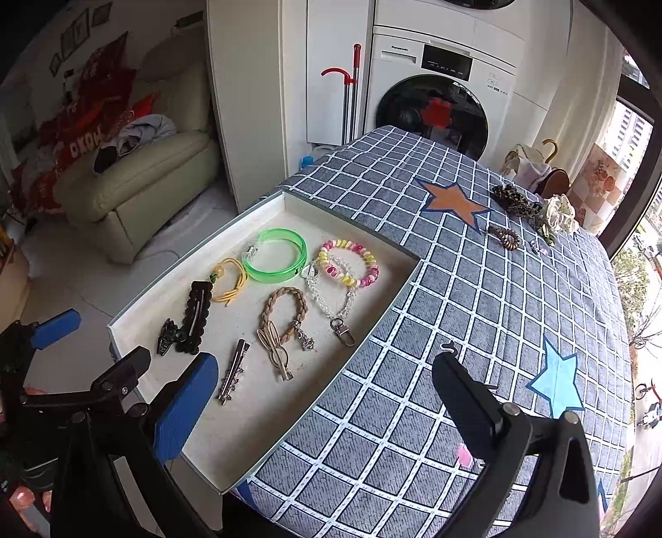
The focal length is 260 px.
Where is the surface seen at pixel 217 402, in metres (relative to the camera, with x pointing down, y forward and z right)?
(0.108, 0.197, -0.096)

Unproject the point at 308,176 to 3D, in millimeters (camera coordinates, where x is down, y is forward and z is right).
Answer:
(-185, 416, -27)

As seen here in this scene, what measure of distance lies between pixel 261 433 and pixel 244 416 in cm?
2.1

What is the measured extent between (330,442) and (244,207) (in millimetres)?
1099

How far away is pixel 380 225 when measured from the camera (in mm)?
341

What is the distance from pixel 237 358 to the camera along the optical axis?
21.3cm

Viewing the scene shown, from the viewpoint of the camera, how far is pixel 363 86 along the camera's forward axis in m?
0.80

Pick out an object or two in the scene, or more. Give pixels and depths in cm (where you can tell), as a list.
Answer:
- slim silver metal hair clip (233, 371): 20.8 cm
- small silver charm (306, 341): 23.2 cm
- cream scrunchie (560, 213)
- metal clasp (342, 332): 23.9 cm
- gold looped hairpin (276, 354): 21.9 cm
- leopard-print scrunchie (513, 200): 36.7 cm

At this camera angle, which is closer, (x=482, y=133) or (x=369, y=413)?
(x=369, y=413)

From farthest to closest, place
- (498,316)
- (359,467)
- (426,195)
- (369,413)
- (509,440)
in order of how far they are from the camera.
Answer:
(426,195)
(498,316)
(369,413)
(359,467)
(509,440)

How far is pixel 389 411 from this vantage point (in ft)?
0.66

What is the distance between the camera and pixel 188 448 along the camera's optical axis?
0.17 metres

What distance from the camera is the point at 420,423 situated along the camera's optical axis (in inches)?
7.55

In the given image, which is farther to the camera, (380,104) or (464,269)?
(380,104)

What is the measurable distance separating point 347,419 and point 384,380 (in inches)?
1.95

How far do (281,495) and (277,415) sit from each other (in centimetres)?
7.4

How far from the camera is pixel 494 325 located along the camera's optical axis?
24.9 cm

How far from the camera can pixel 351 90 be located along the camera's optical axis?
694 mm
